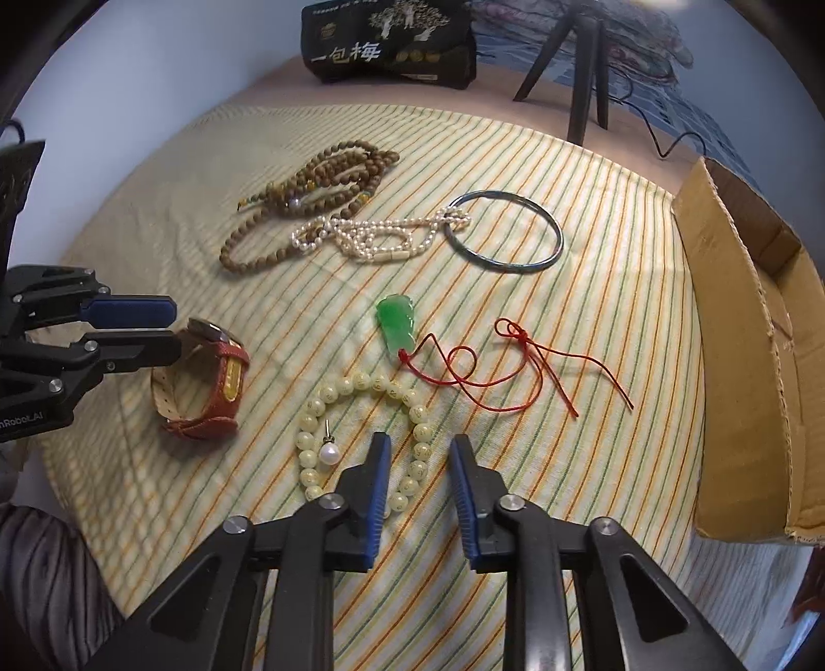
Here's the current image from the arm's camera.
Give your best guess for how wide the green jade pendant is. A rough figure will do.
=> roughly 16 millimeters
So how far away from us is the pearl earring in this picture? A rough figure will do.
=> Approximately 123 millimeters.
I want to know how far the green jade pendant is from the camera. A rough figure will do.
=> It's roughly 144 millimeters from the lens.
